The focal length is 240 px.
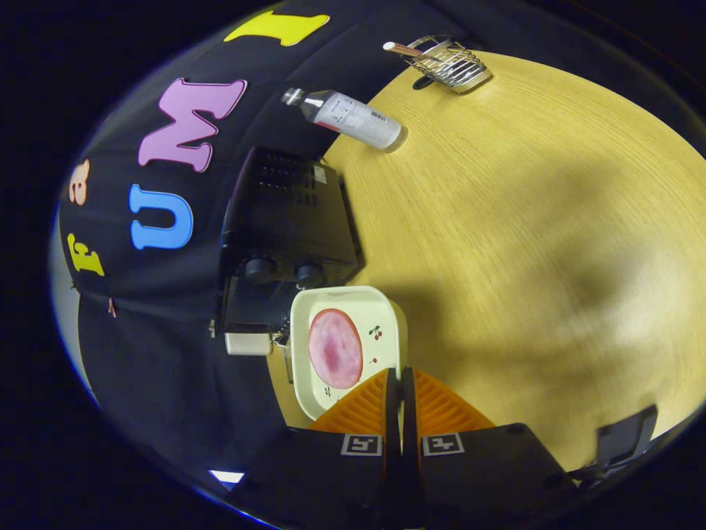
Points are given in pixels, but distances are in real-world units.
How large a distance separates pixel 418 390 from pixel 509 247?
0.501 ft

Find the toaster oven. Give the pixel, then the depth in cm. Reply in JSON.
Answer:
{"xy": [282, 235], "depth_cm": 26.9}

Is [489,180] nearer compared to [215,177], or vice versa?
[489,180]

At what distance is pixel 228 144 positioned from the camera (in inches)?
21.25

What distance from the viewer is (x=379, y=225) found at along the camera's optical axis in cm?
32.1

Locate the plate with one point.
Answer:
(344, 346)

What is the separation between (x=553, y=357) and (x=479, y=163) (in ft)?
0.730

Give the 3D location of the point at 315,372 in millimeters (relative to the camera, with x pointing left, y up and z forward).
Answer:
(44, -127, 230)

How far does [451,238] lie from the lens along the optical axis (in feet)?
0.738

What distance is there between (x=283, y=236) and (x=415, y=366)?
0.748 ft

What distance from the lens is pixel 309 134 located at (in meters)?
0.590

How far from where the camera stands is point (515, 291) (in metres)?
0.166

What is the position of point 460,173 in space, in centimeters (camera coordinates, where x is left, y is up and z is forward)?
(-10.8, 11.4, 22.0)

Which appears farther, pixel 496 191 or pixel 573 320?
pixel 496 191

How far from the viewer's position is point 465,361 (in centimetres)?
19.8

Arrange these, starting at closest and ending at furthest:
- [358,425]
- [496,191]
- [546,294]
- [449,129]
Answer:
[358,425]
[546,294]
[496,191]
[449,129]

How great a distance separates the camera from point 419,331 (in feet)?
0.817

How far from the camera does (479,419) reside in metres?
0.071

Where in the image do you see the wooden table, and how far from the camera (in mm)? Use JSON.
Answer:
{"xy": [547, 221], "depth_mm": 145}

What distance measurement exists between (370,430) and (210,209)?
872 mm
